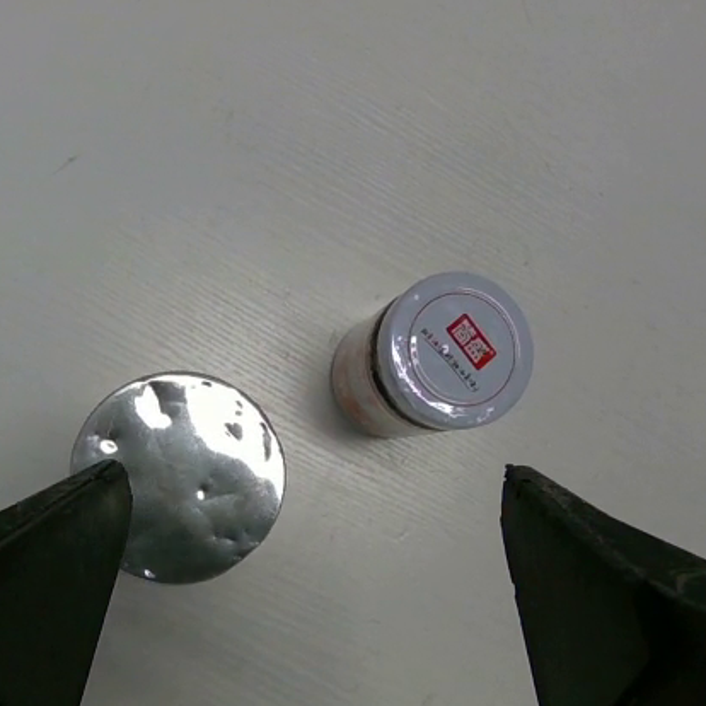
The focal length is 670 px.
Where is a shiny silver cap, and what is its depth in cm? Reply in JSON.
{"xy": [196, 445], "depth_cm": 17.9}
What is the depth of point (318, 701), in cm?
32.0
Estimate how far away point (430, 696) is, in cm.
33.3
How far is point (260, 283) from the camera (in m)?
0.333
